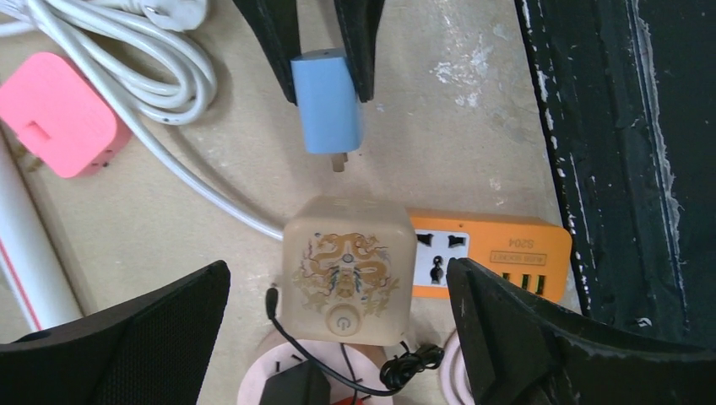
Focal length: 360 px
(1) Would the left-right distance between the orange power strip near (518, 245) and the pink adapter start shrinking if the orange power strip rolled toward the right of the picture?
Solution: No.
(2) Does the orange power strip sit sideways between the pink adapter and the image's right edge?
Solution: Yes.
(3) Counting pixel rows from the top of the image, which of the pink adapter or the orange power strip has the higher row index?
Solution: The orange power strip.
